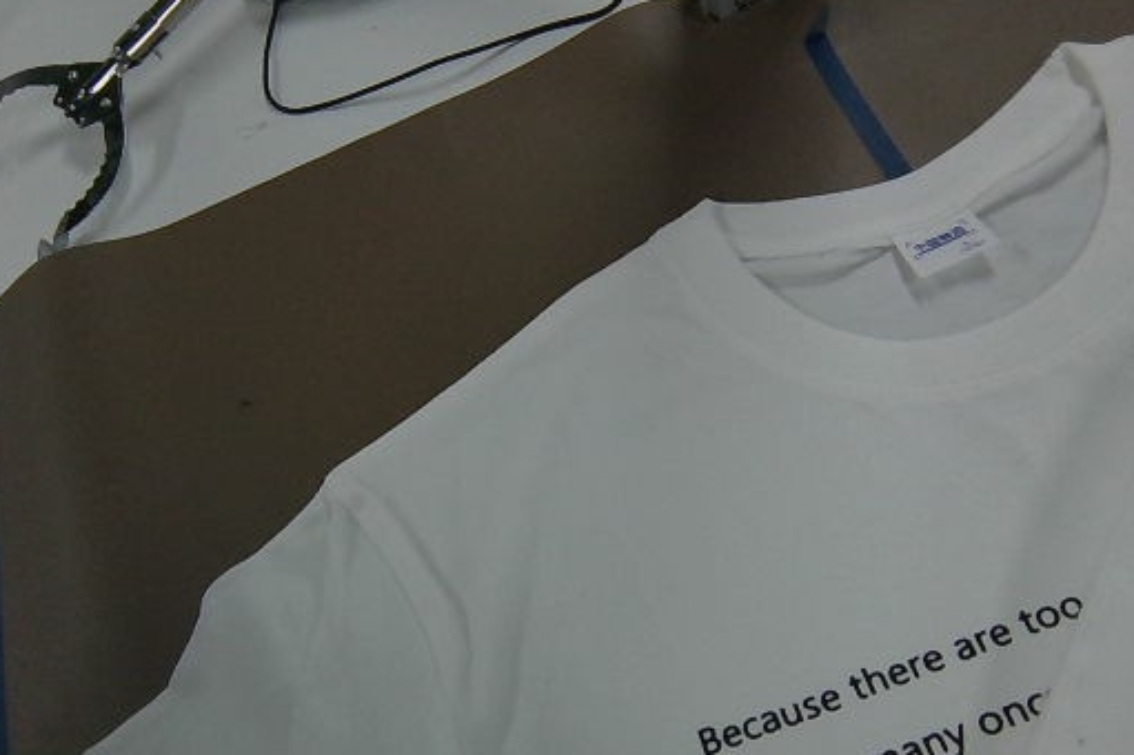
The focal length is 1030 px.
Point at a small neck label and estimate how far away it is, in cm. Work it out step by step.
Pixel: (935, 249)
Edge pixels: (904, 258), (988, 229)
Apparent span = sqrt((988 - 904)^2 + (258 - 229)^2) = 89 px
Real span ≈ 3.1 cm
Depth = focal length * real span / apparent span = 1030 * 3.1 / 89 = 35.9 cm
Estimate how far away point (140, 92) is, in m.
0.70
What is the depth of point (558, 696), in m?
0.34
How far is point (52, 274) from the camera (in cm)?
48.3
